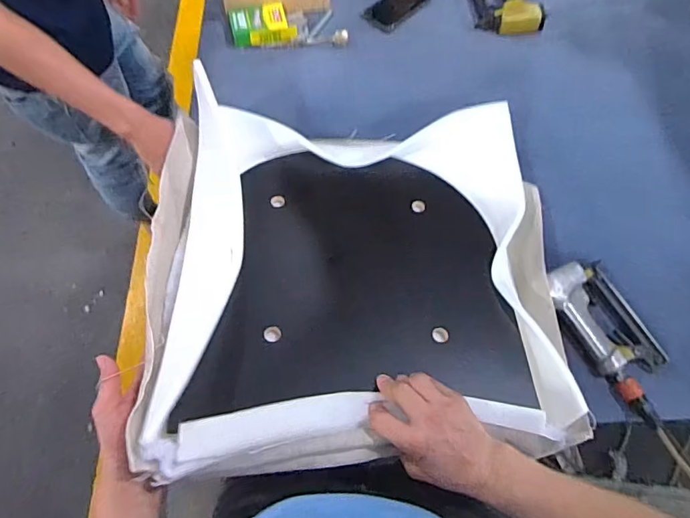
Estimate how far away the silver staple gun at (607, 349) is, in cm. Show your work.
Opposite edges: (548, 273), (658, 420)
Physical size ≈ 27.9 cm
Size in the image = √((658 − 548)² + (420 − 273)²) = 184 px
Focal length ≈ 480 px
Distance = focal length × physical size ÷ size in the image = 480 × 27.9 ÷ 184 = 72.8 cm
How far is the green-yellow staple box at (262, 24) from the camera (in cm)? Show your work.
Opposite edges: (232, 39), (296, 27)
Physical size ≈ 13.4 cm
Size in the image = √((296 − 232)² + (39 − 27)²) = 65 px
Distance = focal length × physical size ÷ size in the image = 480 × 13.4 ÷ 65 = 99.0 cm
